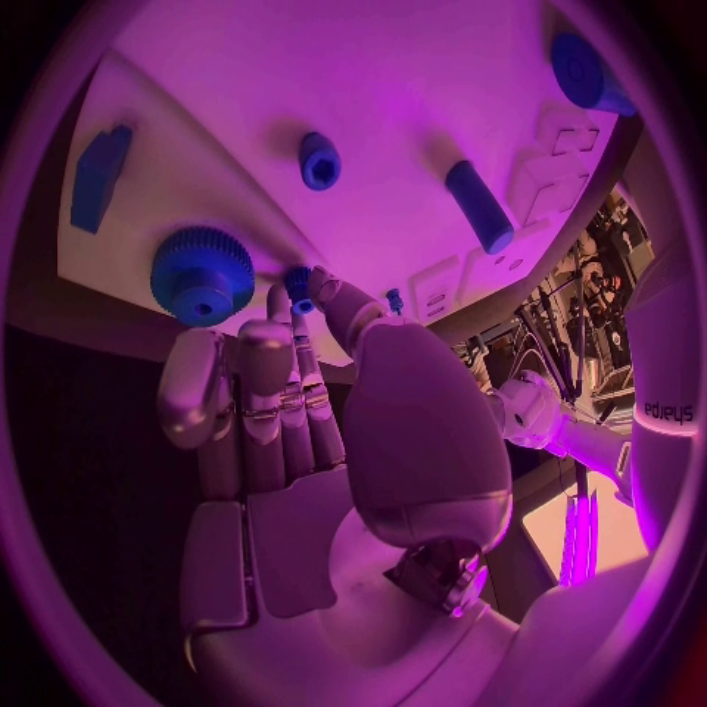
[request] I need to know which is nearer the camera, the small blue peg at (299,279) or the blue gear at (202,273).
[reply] Going with the blue gear.
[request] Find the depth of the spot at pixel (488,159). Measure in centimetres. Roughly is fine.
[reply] The depth is 7 cm.
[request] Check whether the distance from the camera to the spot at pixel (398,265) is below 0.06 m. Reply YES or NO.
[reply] NO
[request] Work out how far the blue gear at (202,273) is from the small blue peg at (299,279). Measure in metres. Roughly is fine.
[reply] 0.06 m or so.
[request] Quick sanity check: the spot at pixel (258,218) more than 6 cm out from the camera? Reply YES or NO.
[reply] YES
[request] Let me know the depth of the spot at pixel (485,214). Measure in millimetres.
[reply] I'd say 66 mm.
